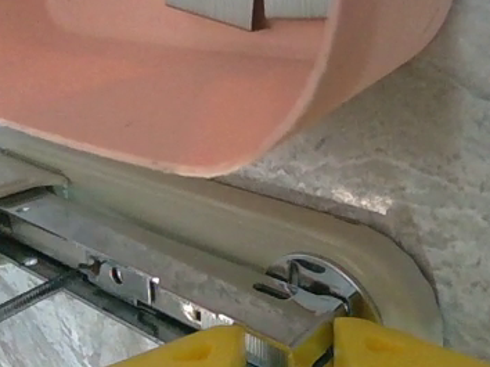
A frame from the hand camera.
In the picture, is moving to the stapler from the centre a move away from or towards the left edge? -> Towards
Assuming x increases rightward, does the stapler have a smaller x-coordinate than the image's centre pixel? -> Yes
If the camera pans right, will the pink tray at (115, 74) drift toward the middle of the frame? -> No
